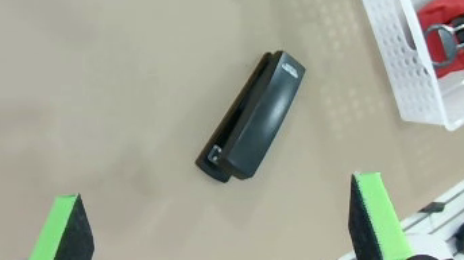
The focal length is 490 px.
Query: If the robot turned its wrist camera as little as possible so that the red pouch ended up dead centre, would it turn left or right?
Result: right
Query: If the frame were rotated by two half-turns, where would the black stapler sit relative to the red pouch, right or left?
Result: left
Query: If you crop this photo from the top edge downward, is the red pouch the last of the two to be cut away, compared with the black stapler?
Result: no
